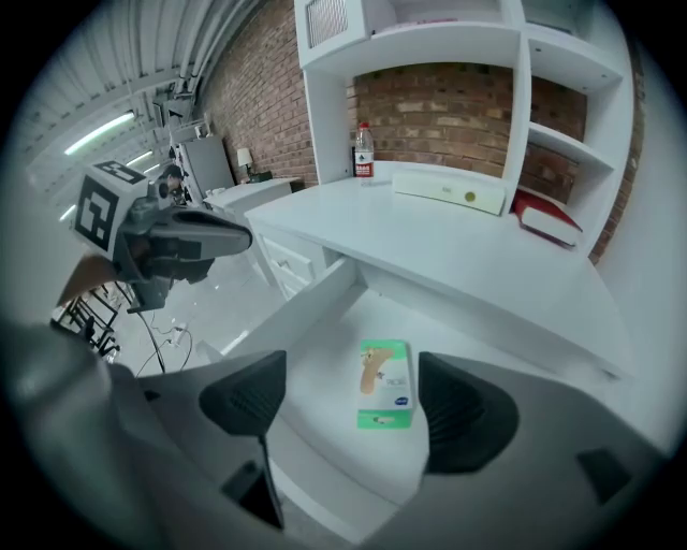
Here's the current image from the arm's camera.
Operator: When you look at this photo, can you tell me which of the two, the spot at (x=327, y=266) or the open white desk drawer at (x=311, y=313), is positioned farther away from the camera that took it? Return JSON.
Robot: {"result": "spot at (x=327, y=266)"}
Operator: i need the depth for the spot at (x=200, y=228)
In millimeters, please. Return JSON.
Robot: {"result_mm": 122}
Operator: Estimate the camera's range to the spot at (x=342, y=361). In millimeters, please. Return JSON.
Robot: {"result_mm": 240}
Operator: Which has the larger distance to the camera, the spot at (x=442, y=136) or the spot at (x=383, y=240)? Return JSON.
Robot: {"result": "spot at (x=442, y=136)"}
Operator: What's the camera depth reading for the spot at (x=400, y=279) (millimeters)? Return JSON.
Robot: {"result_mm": 283}
